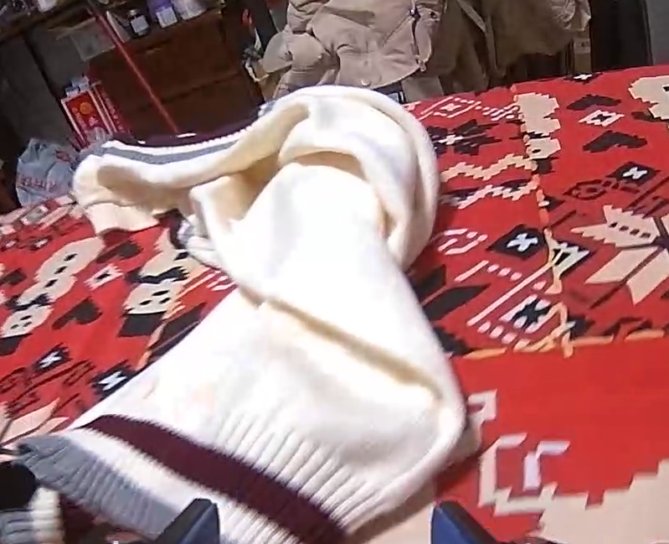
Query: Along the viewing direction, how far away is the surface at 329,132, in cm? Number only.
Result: 33.8
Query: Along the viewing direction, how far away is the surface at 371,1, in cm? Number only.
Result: 96.8
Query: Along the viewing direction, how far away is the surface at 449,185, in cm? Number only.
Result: 38.8
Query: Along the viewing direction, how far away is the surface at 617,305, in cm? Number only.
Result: 25.7
